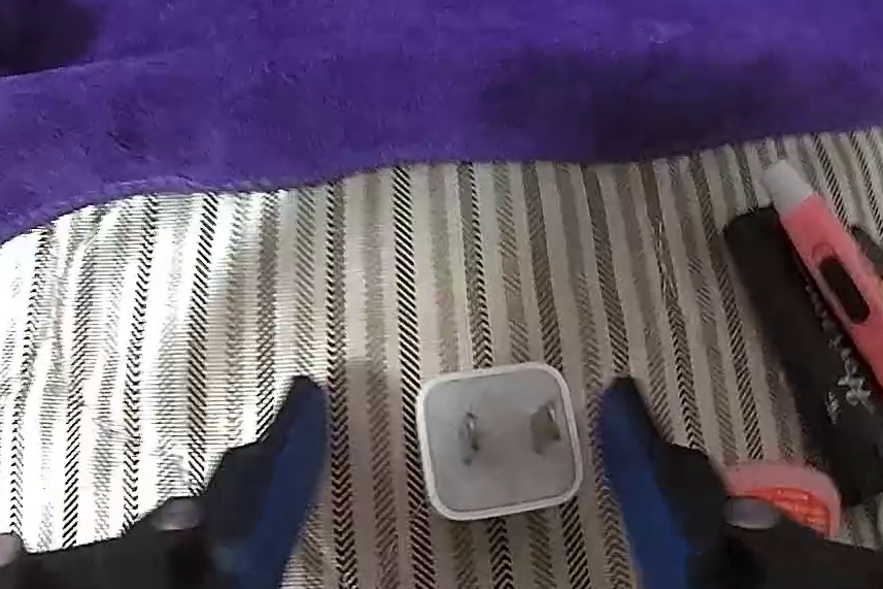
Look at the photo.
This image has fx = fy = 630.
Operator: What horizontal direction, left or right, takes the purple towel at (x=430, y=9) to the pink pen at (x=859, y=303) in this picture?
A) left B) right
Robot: B
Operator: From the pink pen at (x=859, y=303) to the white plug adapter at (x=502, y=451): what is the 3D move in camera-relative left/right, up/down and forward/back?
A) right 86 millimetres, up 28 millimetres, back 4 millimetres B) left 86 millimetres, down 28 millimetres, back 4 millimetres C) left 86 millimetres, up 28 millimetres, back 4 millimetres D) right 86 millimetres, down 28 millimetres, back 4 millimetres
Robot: B
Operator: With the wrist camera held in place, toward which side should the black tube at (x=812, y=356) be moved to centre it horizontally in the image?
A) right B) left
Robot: B
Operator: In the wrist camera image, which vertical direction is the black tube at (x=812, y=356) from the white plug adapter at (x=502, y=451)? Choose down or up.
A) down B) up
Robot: B
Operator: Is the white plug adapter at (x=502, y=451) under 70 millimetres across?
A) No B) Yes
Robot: B
